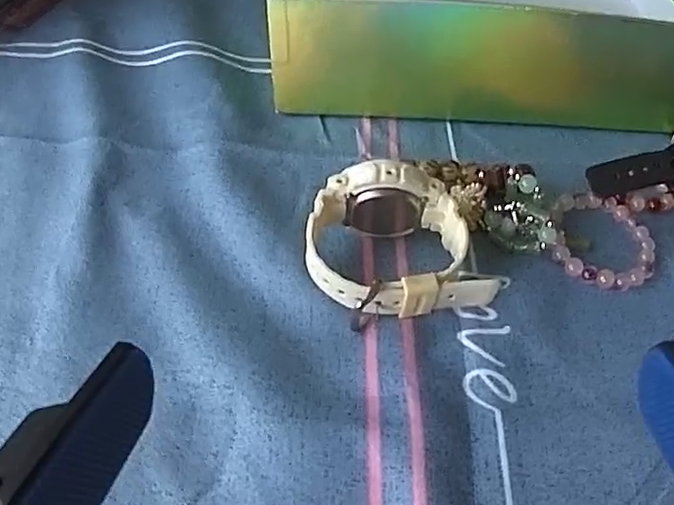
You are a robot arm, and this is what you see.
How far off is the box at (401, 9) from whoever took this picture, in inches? approximately 11.2 in
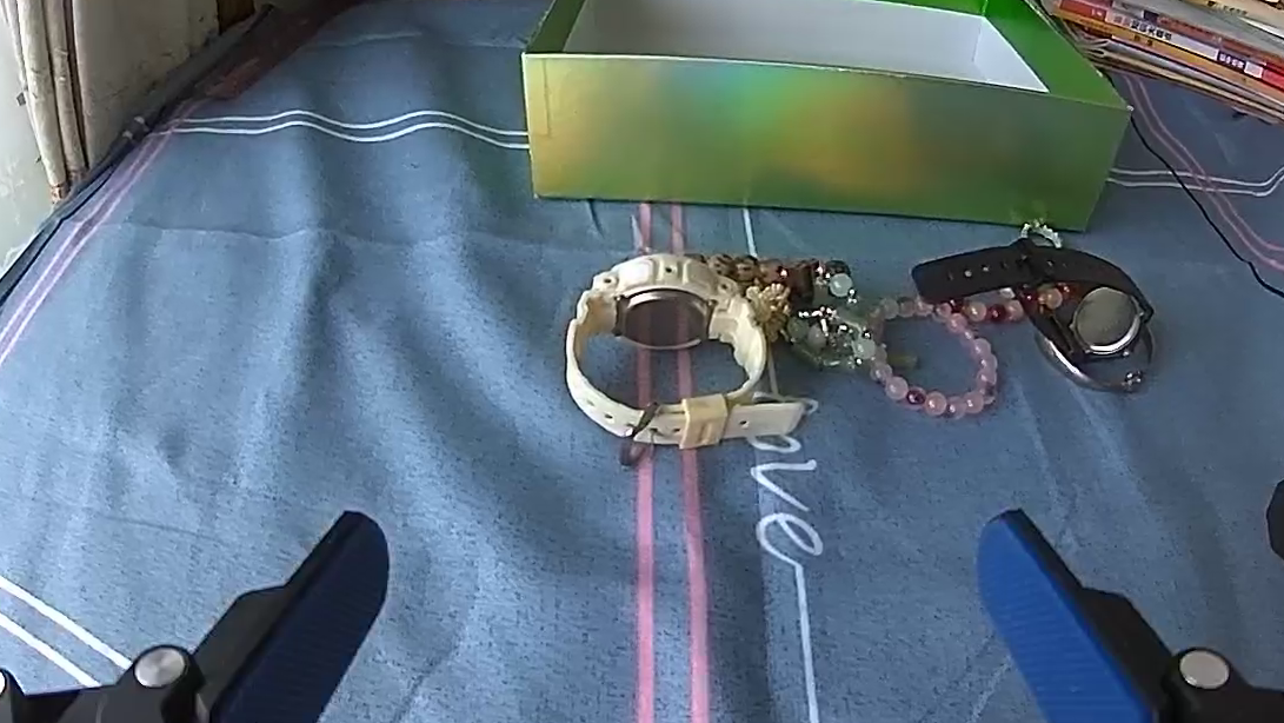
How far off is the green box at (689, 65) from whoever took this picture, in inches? approximately 10.9 in
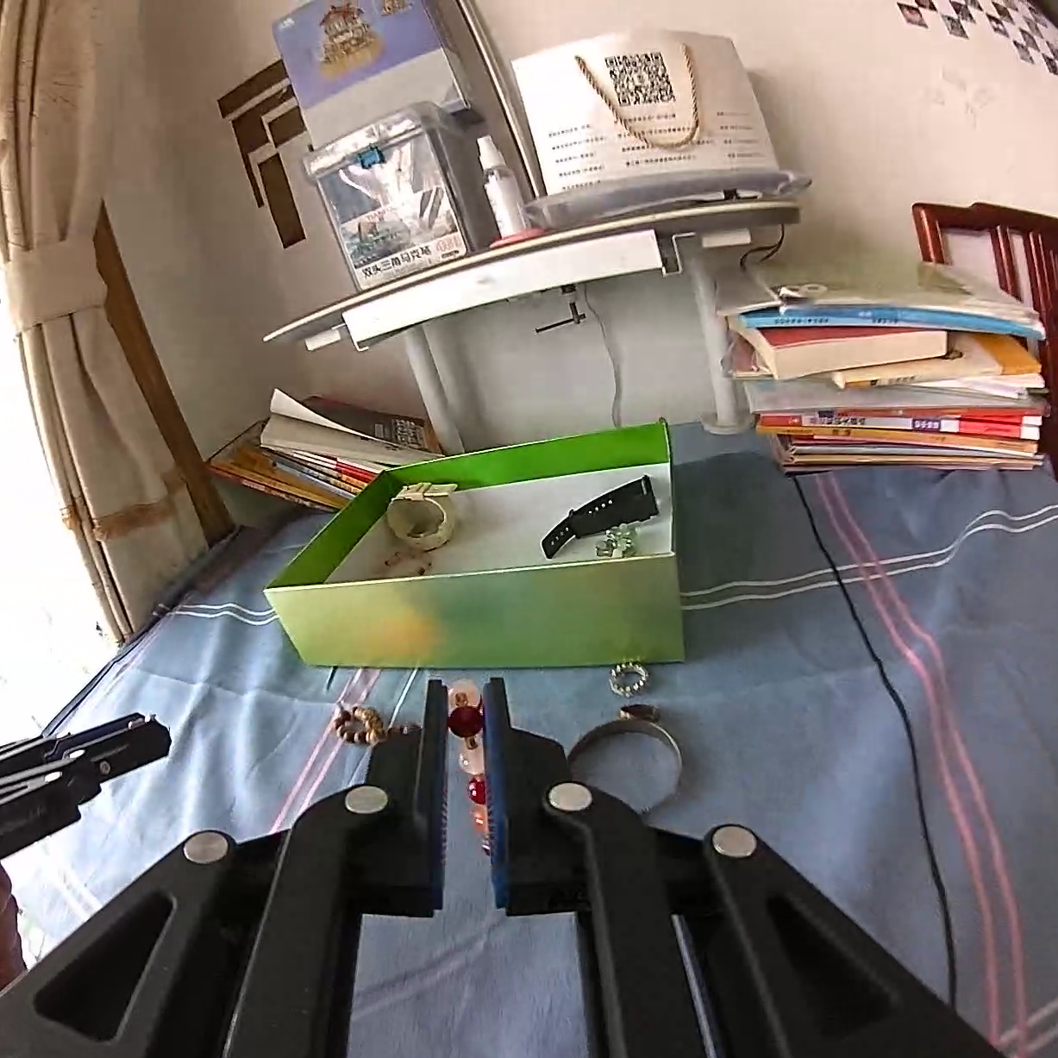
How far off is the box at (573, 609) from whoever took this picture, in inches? approximately 11.0 in
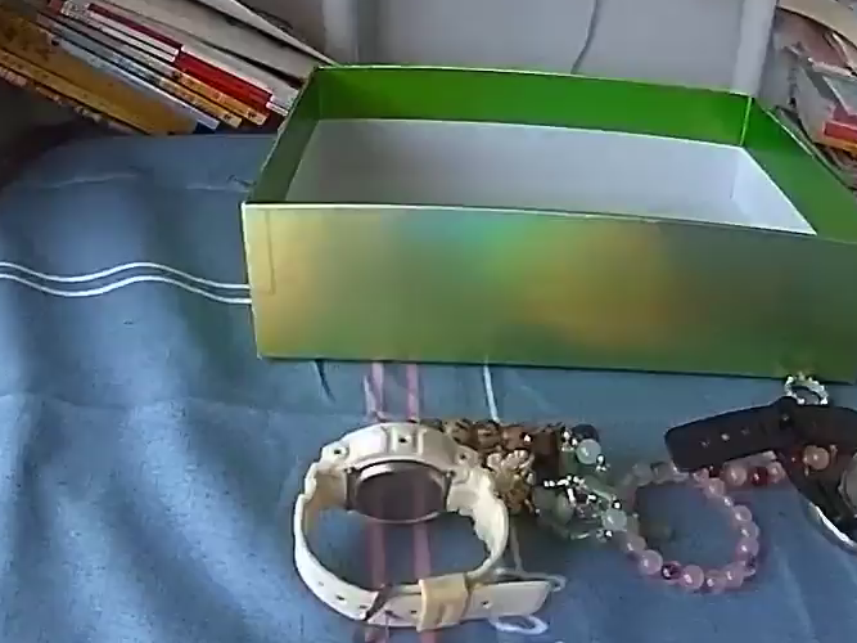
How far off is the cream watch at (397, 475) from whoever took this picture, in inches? approximately 9.5 in
